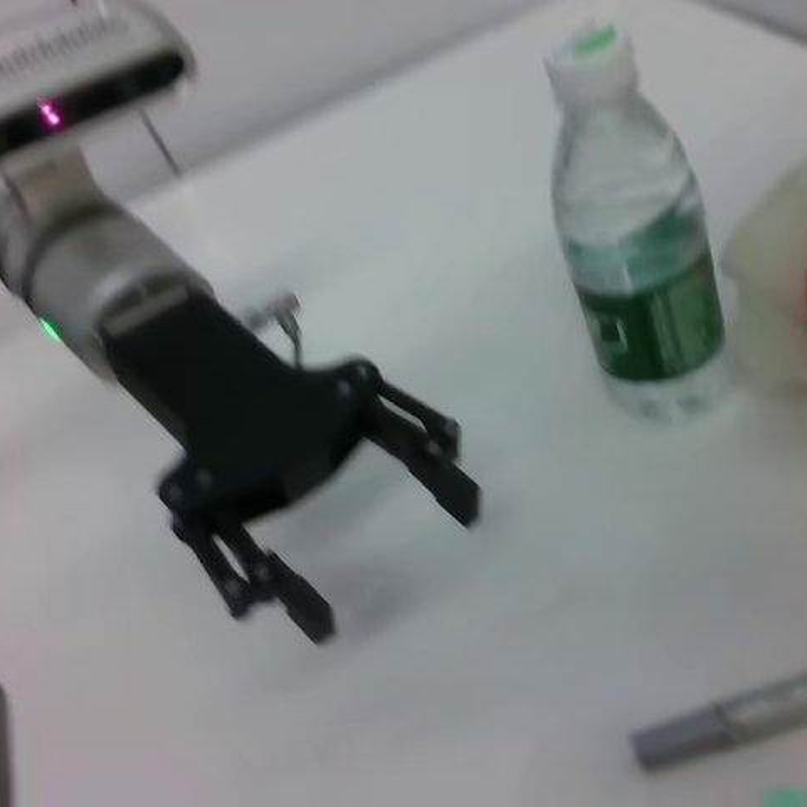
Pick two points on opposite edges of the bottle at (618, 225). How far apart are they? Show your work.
Physical span ≈ 5.9 cm
Opposite edges: (559, 240), (704, 204)
Span in the image = √((704 − 559)² + (240 − 204)²) = 149 px
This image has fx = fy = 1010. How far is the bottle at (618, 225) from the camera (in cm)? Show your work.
Distance from the camera = focal length × physical span / span in the image = 1010 × 5.9 / 149 = 40.0 cm
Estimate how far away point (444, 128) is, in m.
0.740
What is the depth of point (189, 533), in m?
0.349
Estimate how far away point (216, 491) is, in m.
0.342
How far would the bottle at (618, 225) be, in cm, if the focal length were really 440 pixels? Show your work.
Distance from the camera = focal length × physical span / span in the image = 440 × 5.9 / 149 = 17.4 cm
